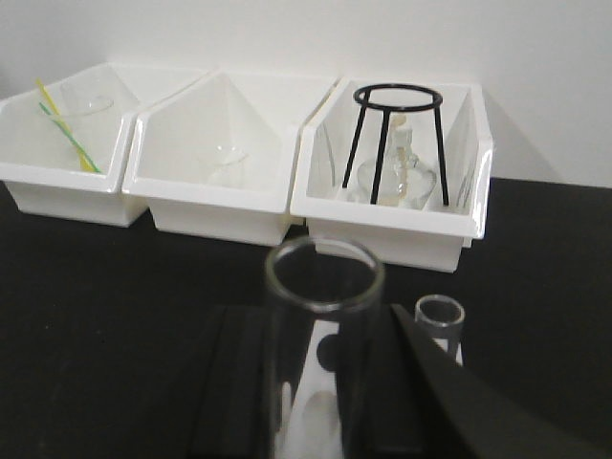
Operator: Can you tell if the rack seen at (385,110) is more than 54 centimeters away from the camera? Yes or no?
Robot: No.
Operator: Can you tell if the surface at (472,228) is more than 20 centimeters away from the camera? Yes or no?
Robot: Yes.
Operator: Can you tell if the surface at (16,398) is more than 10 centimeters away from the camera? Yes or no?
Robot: Yes.
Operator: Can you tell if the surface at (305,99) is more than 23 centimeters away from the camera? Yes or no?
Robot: Yes.
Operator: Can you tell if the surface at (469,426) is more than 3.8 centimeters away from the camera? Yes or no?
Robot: Yes.
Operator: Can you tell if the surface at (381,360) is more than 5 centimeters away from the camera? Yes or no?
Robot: Yes.
